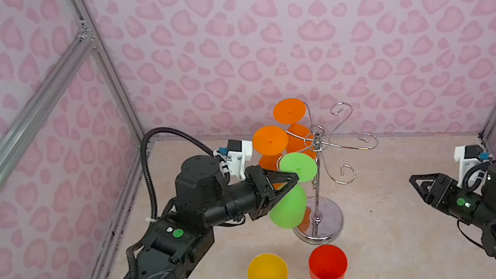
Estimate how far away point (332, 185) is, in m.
1.098
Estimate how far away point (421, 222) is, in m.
1.022
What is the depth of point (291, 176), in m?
0.675
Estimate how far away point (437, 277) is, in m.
0.919
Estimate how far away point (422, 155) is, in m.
1.195
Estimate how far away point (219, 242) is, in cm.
98.5
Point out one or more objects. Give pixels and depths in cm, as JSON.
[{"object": "red plastic wine glass", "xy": [327, 265], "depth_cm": 76.4}, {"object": "yellow plastic wine glass", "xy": [267, 272], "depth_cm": 80.4}, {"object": "chrome wine glass rack", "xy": [322, 221], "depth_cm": 104.2}, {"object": "diagonal aluminium frame bar", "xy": [13, 147], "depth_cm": 67.2}]
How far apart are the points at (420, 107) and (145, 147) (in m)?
0.888
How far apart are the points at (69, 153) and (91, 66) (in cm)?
25.3
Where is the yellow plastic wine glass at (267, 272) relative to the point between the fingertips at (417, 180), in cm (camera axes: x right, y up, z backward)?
-33.2, -20.5, -1.1
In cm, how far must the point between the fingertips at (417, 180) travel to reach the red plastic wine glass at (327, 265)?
26.9
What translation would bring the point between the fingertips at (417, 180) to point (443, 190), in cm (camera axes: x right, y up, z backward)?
1.5, -1.4, 10.5
